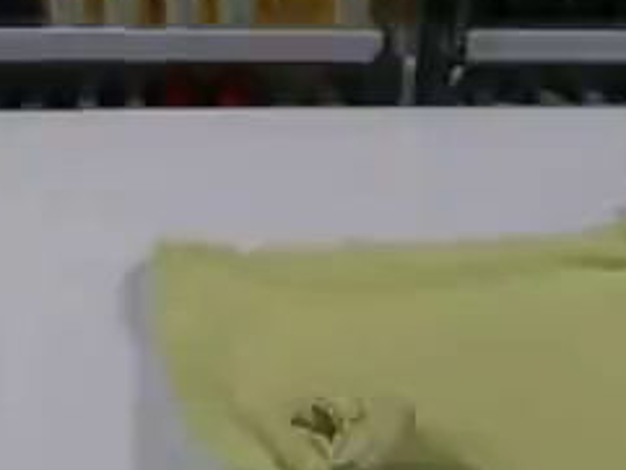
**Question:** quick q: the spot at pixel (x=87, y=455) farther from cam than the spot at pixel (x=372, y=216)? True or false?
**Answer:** False.

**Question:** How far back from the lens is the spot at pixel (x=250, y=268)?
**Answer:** Approximately 414 millimeters.

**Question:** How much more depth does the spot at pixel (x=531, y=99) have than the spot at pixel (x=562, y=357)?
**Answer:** Approximately 1013 millimeters.

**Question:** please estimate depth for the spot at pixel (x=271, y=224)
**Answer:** Approximately 475 millimeters.

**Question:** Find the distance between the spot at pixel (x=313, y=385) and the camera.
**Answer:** Approximately 328 millimeters.

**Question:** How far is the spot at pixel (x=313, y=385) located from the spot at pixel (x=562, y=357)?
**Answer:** Approximately 106 millimeters.

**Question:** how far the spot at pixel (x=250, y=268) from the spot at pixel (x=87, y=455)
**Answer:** Approximately 139 millimeters.

